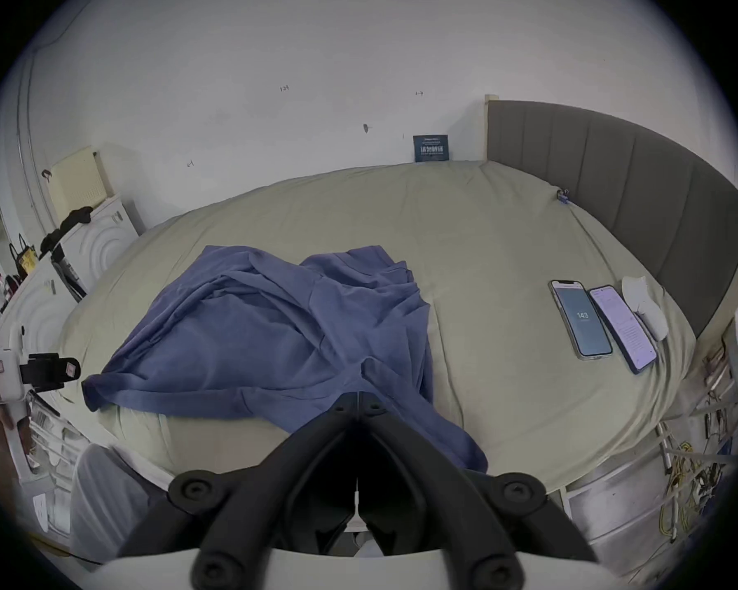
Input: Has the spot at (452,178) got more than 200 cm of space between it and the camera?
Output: no
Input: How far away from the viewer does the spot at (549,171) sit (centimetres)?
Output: approximately 53.2 cm
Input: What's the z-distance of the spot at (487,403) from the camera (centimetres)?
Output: approximately 20.1 cm
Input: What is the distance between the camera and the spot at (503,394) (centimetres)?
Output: approximately 20.5 cm
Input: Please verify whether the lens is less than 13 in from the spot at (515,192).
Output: no
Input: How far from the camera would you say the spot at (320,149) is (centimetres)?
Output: approximately 98.8 cm
